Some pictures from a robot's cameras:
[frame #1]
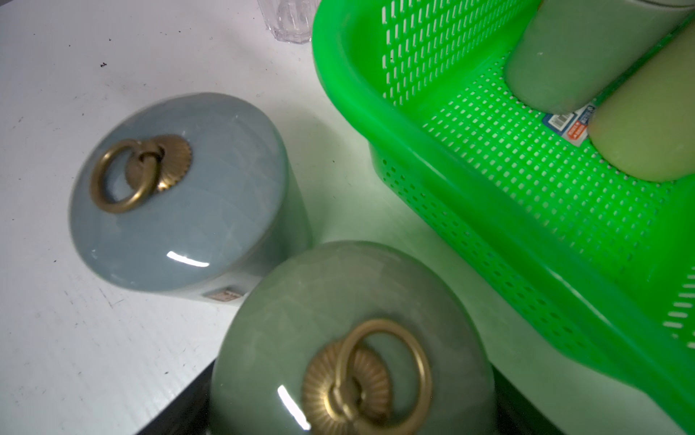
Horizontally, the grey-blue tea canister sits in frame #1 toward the left.
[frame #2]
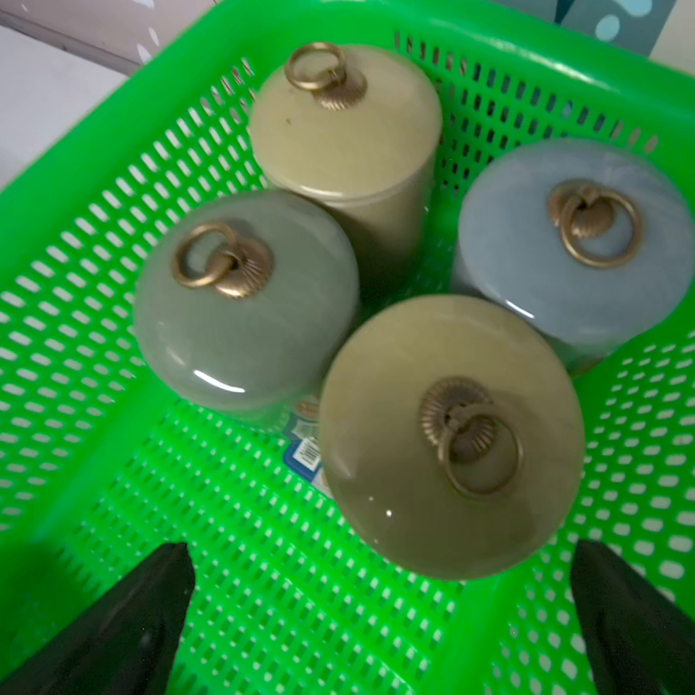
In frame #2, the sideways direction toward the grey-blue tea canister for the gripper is right.
